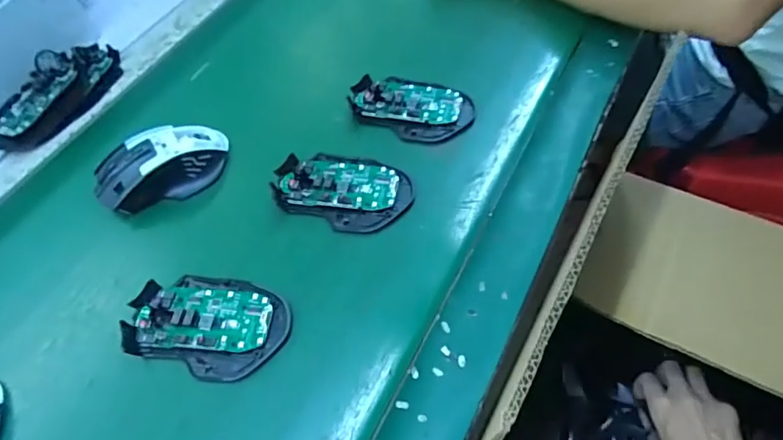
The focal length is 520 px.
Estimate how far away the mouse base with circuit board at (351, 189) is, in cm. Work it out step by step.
Edge pixels: (270, 184), (412, 204)
Real size ≈ 12.0 cm
Apparent size = √((412 - 270)² + (204 - 184)²) = 143 px
Distance from the camera = focal length · real size / apparent size = 520 · 12.0 / 143 = 43.6 cm
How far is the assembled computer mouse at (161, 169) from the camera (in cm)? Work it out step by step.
Edge pixels: (95, 185), (229, 146)
Real size ≈ 12.2 cm
Apparent size = √((229 - 95)² + (185 - 146)²) = 140 px
Distance from the camera = focal length · real size / apparent size = 520 · 12.2 / 140 = 45.3 cm
